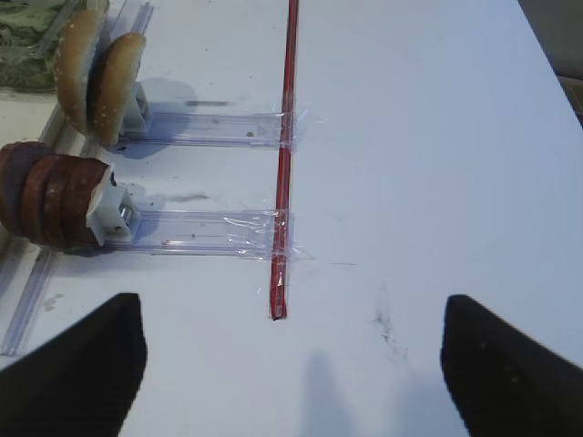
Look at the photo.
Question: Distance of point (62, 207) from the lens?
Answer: 28.3 centimetres.

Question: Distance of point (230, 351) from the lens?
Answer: 28.4 centimetres.

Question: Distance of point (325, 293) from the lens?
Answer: 30.8 centimetres.

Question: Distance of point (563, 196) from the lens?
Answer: 36.1 centimetres.

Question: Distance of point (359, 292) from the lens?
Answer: 30.9 centimetres.

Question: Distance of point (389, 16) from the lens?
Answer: 51.0 centimetres.

